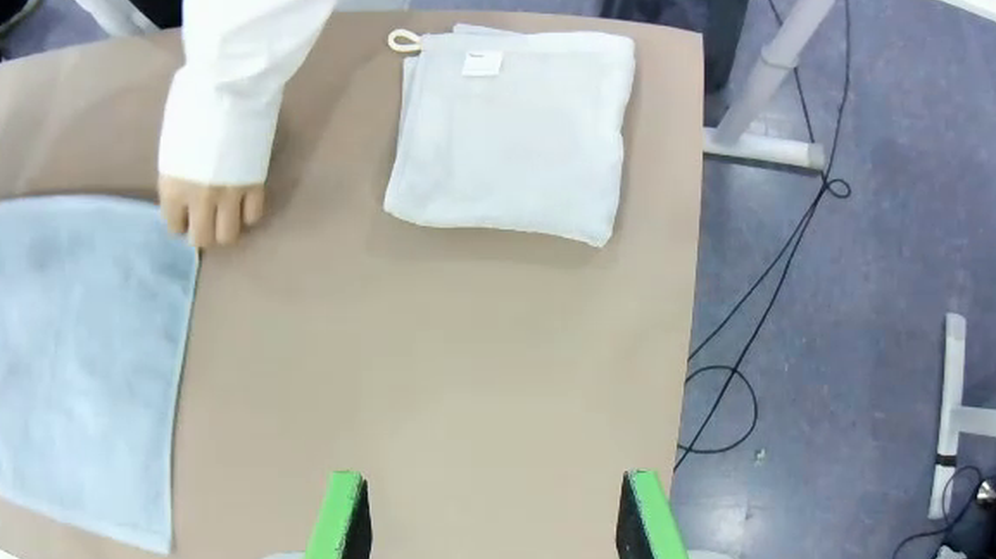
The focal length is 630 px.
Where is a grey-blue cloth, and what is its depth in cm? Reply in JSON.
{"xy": [85, 282], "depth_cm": 55.0}
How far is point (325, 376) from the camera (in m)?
0.51
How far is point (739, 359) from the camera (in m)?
1.32
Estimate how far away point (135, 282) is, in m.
0.54
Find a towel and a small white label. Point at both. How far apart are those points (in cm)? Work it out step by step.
Towel: at (511, 144), depth ≈ 46.9 cm
Small white label: at (480, 62), depth ≈ 48.8 cm
Offset in the image plane ≈ 8.3 cm
Depth offset = 48.8 - 46.9 = 1.9 cm
Distance = sqrt(offset in the image plane^2 + depth offset^2) = sqrt(8.3^2 + 1.9^2) = 8.5 cm
